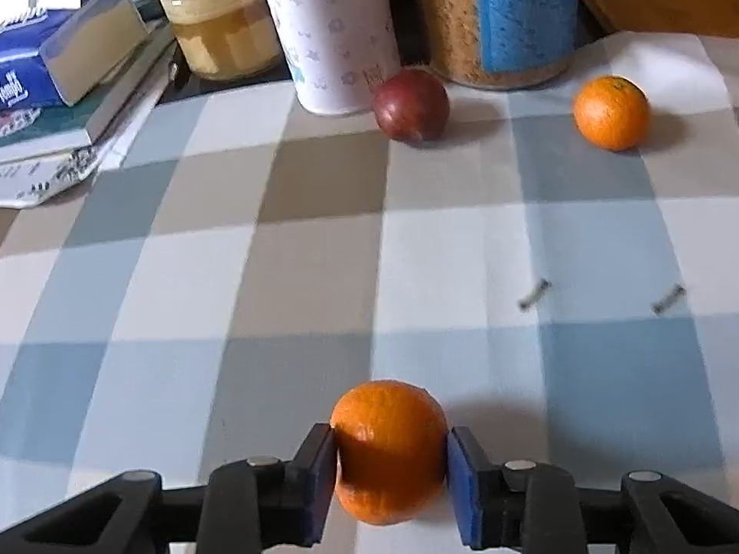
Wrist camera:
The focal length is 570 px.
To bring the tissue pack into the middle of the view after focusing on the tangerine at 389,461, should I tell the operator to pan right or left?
left
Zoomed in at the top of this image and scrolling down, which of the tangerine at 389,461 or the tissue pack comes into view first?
the tissue pack
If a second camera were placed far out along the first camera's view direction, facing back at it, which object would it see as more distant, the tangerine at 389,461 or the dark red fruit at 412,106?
the tangerine
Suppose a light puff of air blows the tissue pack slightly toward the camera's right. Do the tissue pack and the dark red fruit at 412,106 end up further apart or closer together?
closer together
